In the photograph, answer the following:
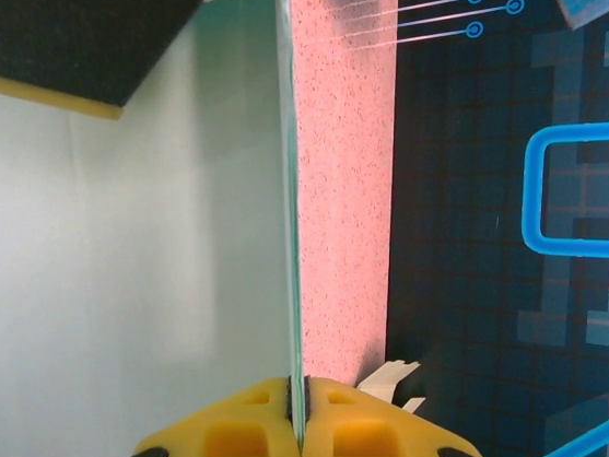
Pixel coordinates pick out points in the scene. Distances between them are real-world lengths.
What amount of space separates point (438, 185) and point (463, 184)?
0.085 feet

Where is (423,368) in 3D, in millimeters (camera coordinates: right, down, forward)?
(141, 166, 503)

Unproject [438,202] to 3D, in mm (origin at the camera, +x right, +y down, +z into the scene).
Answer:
(154, -29, 494)

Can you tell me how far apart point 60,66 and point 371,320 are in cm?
43.5

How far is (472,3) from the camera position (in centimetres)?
47.6

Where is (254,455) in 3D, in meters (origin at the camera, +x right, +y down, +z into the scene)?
(-0.009, 0.038, 0.071)

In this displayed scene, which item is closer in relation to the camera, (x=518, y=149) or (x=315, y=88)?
(x=315, y=88)

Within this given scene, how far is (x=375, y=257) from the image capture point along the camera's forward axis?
46.8cm

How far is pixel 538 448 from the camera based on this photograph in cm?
45.3

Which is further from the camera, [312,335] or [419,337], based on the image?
[419,337]

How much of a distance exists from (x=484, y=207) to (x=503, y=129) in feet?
0.28

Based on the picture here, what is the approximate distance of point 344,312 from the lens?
1.288ft

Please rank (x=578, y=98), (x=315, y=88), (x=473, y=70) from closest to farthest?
(x=315, y=88), (x=578, y=98), (x=473, y=70)

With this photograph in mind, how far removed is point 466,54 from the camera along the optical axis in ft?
1.57

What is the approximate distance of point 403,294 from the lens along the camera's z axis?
512mm

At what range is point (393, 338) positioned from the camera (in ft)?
1.70

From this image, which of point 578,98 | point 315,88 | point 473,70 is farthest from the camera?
point 473,70

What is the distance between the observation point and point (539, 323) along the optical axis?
0.45m

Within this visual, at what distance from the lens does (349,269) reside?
40.0 centimetres

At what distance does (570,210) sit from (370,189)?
8.06 inches

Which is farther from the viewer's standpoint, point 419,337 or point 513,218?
point 419,337

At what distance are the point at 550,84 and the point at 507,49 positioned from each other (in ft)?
0.19

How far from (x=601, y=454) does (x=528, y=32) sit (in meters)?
0.44
